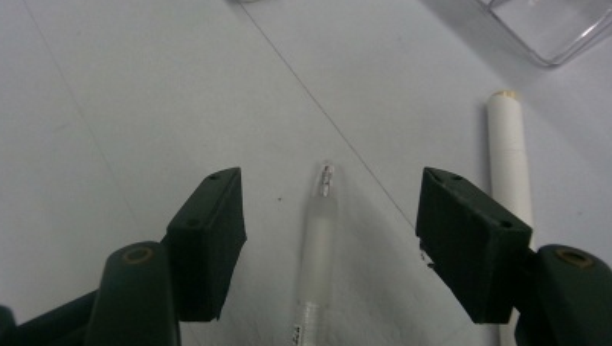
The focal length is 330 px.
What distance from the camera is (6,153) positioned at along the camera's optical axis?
143 millimetres

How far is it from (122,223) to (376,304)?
0.347 feet

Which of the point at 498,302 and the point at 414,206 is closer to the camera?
the point at 498,302

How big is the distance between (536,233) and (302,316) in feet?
0.323

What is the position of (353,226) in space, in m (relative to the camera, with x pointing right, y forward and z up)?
(0.019, 0.134, -0.022)

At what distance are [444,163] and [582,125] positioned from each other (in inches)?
2.60

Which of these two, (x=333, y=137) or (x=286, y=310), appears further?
(x=333, y=137)

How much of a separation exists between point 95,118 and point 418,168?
145 mm

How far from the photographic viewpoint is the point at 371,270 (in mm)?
129

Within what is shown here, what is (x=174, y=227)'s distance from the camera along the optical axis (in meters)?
0.066

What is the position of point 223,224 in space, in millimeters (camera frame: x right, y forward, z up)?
(-19, 78, -12)

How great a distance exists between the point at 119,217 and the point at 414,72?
0.145m

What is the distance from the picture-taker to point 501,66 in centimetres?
15.7

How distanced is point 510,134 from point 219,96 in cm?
12.6

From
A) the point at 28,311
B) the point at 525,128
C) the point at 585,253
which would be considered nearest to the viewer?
the point at 585,253

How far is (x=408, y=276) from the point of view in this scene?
0.421ft

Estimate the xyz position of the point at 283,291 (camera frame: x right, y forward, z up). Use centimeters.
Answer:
(-0.9, 12.7, -4.6)

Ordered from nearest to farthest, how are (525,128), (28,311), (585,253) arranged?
(585,253) < (28,311) < (525,128)

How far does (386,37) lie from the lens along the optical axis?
0.162m

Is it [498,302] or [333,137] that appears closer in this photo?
[498,302]

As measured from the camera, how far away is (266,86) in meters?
0.153

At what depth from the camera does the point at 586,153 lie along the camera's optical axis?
14.4 centimetres

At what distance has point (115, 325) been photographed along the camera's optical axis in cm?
4.9
